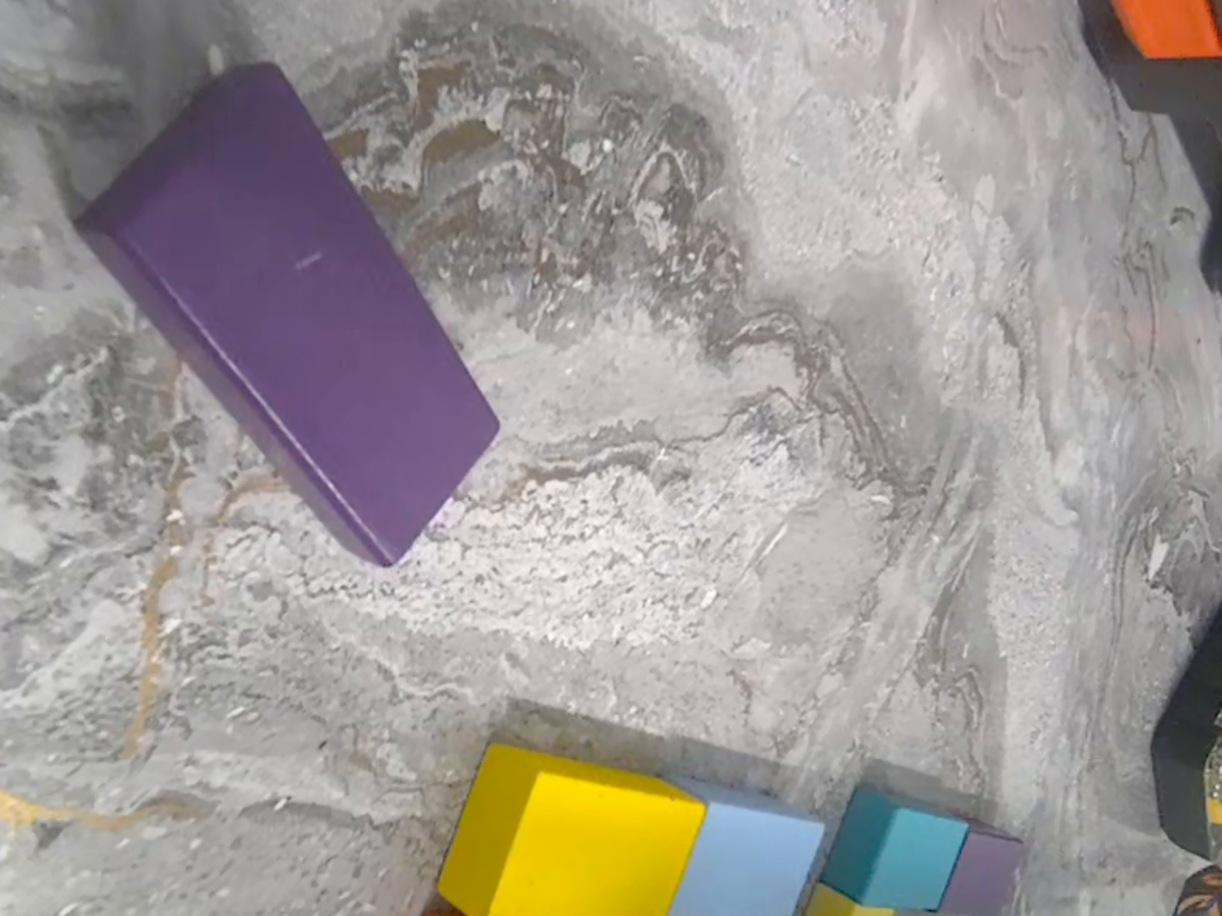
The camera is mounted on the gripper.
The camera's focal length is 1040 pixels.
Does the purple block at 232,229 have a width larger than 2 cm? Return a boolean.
true
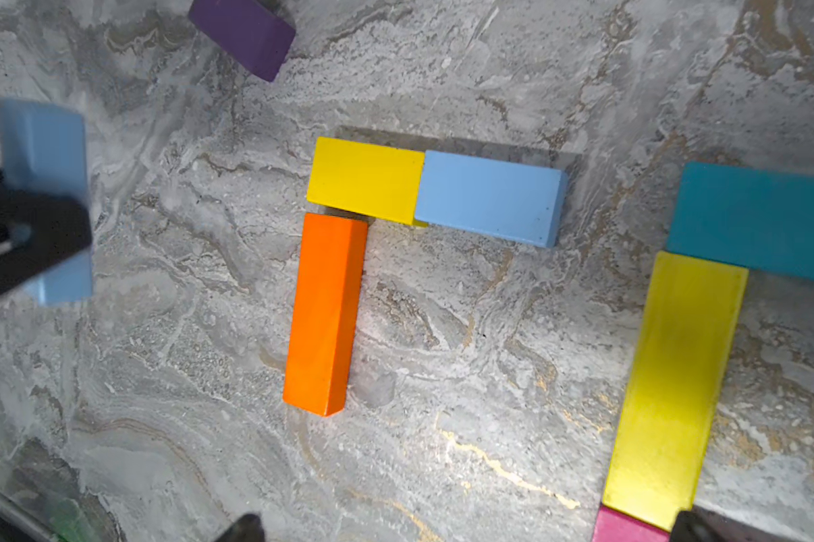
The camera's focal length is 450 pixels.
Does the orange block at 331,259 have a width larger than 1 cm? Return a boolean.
true
